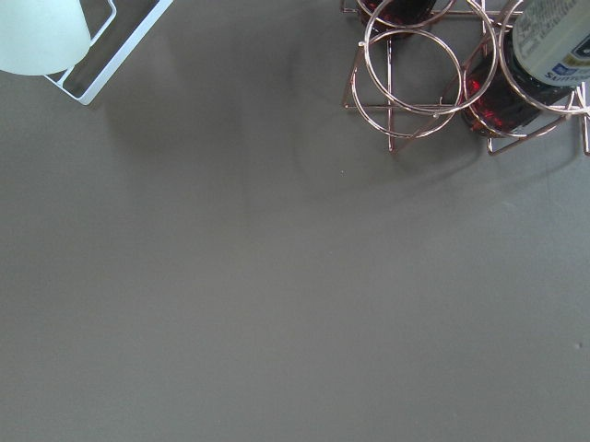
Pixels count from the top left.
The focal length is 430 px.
1. Point 496,184 — depth (cm)? A rough figure will do. Digits only.
38
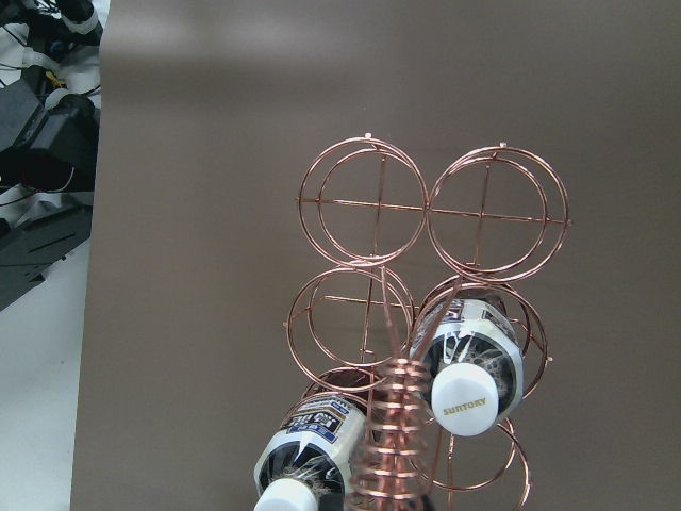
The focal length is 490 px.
2. Point 645,67 — depth (cm)? A rough figure will do. Digits only.
49
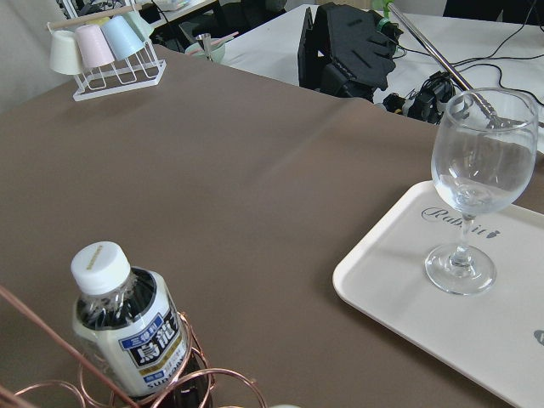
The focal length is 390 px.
3. Point 6,318 — depth (cm)? A rough figure will do. Digits only.
50
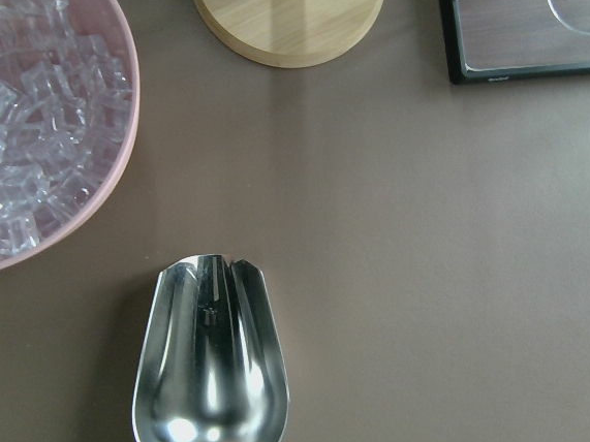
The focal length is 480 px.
4. Point 511,283 — depth (cm)? A rough figure will do. Digits only.
38
